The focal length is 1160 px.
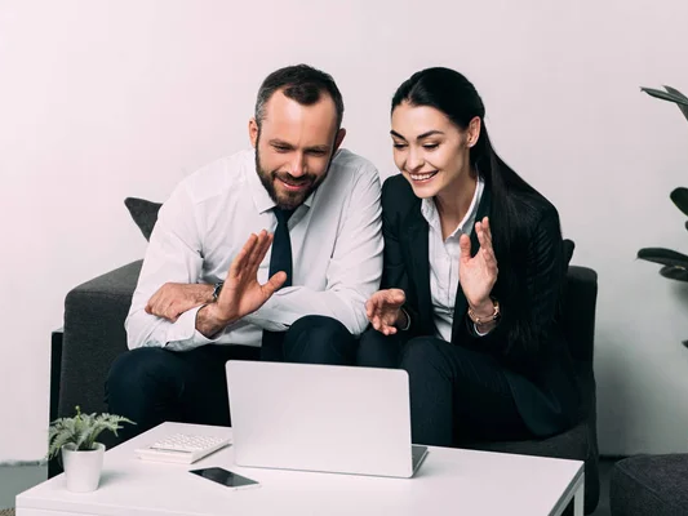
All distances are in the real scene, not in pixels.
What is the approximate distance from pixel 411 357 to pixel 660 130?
4.90ft

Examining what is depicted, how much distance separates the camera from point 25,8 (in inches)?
136

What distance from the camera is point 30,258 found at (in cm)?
357

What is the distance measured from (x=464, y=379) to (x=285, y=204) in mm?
646

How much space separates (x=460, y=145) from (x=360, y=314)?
458 millimetres

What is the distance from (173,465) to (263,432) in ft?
0.57

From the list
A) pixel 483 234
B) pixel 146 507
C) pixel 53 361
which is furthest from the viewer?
pixel 53 361

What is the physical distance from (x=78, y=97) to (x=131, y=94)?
159mm

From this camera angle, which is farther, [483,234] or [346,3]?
[346,3]

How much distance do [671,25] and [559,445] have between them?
1.56 meters

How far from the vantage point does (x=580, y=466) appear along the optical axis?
203 centimetres

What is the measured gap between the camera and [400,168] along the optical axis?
270 cm

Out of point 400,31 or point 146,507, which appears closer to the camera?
point 146,507

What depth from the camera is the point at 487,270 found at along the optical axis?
8.09ft

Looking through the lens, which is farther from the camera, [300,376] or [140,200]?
[140,200]

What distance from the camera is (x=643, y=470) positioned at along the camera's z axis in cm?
223

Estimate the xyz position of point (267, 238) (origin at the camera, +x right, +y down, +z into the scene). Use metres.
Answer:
(-0.16, -0.04, 2.50)

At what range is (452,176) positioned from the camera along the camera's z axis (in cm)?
266

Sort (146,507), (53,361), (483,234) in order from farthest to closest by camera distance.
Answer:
(53,361) → (483,234) → (146,507)

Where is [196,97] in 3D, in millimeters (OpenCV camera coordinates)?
(-452, -494, 3557)

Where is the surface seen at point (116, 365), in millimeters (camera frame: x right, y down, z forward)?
(-508, 241, 2590)

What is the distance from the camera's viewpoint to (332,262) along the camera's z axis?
2844 mm

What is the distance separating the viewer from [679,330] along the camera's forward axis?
363 centimetres
